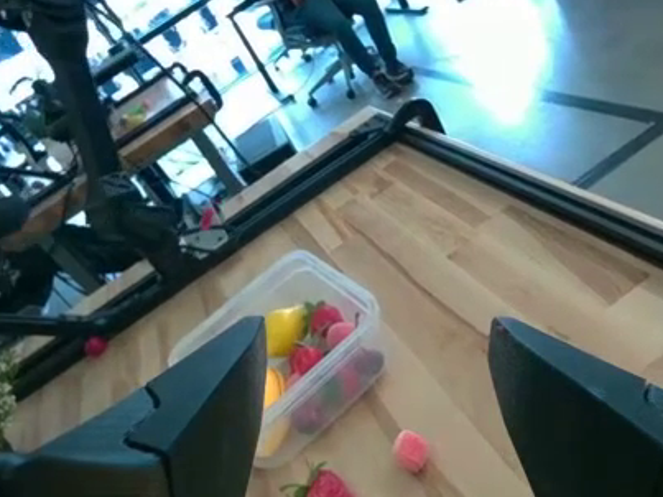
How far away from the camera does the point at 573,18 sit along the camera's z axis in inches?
109.73

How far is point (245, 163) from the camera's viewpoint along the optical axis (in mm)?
2113

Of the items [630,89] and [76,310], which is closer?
[76,310]

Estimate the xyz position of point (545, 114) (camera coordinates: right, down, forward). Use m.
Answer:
(0.891, -0.557, 2.217)

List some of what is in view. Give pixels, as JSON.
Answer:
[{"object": "clear tupperware", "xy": [287, 357]}]

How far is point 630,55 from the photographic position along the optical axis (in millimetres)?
2255

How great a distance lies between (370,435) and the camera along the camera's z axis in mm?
408

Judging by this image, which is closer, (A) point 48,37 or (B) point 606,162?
(A) point 48,37

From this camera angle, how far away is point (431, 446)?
14.78 inches

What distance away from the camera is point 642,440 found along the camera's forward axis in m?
0.063

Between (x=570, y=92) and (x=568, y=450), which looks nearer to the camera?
(x=568, y=450)

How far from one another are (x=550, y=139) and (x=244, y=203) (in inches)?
63.46

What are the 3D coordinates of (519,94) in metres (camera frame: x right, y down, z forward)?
(0.866, -0.708, 2.458)

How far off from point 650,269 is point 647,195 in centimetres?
142.0

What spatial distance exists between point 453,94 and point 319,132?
0.874 metres

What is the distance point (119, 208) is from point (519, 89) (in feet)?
7.356

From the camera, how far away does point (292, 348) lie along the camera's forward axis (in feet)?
1.631

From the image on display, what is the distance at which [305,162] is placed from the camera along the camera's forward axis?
2.807 ft
